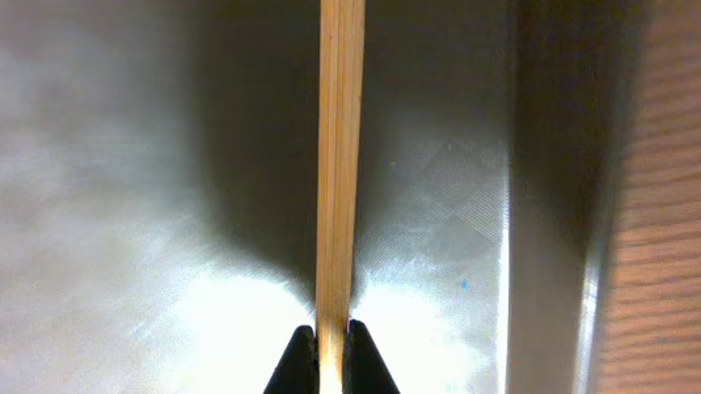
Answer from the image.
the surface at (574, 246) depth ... 10.0 centimetres
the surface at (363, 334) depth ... 8.6 centimetres
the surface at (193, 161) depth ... 8.8 centimetres
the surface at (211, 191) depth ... 9.1 centimetres
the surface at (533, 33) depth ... 8.3 centimetres
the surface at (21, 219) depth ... 9.1 centimetres
